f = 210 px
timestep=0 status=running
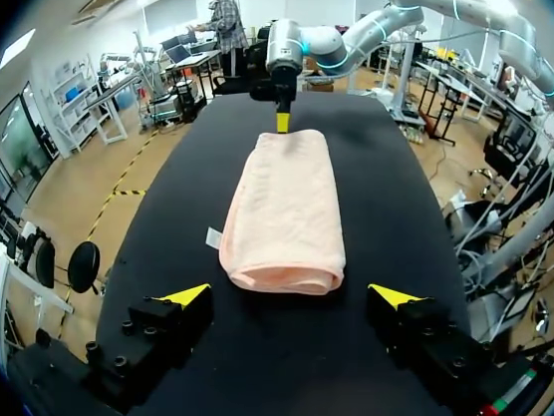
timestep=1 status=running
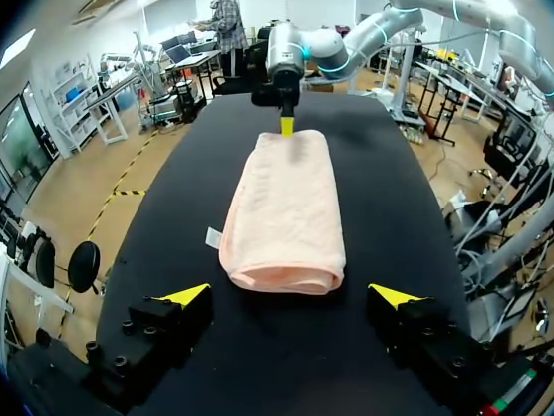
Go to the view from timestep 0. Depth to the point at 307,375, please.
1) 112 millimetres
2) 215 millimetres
2
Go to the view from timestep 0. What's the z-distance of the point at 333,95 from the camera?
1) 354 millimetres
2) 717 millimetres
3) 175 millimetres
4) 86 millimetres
2
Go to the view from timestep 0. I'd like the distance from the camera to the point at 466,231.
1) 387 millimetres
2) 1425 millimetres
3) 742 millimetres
3
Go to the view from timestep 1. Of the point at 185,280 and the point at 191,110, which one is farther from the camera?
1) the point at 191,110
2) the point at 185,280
1
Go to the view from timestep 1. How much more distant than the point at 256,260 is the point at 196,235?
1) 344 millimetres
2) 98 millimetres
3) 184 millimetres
2
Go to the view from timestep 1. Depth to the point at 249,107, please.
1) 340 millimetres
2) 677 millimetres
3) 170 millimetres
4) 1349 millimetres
2
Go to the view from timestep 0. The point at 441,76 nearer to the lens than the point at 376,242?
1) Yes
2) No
2
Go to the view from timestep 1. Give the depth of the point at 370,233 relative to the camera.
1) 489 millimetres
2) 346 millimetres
2
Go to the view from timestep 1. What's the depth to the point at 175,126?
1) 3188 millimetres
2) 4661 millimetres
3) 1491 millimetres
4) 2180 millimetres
4
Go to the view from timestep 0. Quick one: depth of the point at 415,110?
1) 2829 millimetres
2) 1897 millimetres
2
